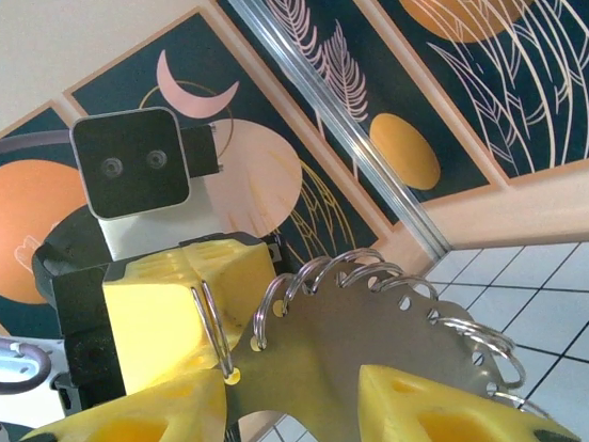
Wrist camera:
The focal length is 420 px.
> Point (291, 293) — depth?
9.9 centimetres
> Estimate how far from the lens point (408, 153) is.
83.0 centimetres
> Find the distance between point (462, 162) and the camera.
72.9 centimetres
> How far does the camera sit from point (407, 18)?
62.0 centimetres
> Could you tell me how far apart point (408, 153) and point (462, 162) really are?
12.5 centimetres
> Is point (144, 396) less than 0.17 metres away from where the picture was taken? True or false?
True
